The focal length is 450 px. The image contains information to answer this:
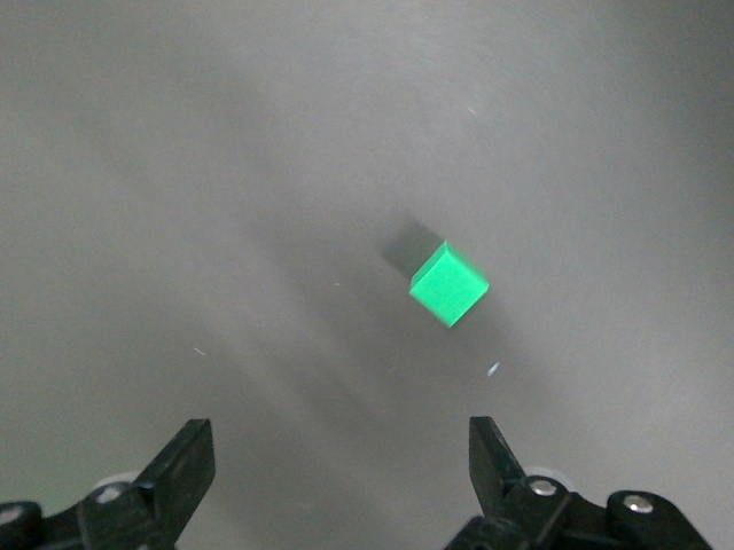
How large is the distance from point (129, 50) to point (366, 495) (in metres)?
0.372

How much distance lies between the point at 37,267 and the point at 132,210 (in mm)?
98

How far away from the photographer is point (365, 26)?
27.2 cm

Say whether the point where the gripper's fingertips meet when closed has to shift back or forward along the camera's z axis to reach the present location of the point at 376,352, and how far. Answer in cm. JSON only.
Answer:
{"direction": "forward", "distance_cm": 16.5}

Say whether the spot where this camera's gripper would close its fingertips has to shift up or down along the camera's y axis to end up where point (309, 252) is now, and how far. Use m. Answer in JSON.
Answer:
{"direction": "up", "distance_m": 0.082}

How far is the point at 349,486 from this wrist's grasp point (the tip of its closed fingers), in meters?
0.227

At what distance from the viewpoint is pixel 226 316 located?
336 mm

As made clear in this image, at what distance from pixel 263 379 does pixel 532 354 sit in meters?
0.203

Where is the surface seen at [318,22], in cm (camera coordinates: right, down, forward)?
(-3.2, -16.0, 27.4)

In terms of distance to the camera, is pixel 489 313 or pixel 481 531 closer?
pixel 481 531

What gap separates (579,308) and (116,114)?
0.345 metres

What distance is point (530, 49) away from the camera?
0.264m

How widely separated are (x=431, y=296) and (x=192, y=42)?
225 millimetres

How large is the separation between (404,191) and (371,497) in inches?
9.79

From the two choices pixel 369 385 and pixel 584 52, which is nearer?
pixel 584 52

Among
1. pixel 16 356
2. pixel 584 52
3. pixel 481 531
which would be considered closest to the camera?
pixel 481 531

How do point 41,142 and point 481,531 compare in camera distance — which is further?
point 41,142

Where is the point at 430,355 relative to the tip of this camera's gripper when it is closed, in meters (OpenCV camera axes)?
(0.054, -0.007, 0.160)

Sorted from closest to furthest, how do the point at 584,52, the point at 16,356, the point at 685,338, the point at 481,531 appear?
1. the point at 481,531
2. the point at 584,52
3. the point at 685,338
4. the point at 16,356

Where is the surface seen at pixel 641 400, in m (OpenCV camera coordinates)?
(0.193, 0.086, 0.314)

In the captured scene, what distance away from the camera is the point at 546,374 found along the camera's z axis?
0.317 meters

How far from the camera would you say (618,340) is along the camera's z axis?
30.5cm

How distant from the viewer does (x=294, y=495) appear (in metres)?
0.373

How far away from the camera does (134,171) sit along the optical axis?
314mm

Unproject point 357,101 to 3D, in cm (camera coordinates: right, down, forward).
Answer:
(-0.9, -11.4, 28.4)

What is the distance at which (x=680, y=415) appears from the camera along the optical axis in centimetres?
31.3

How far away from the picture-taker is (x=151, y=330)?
13.65 inches
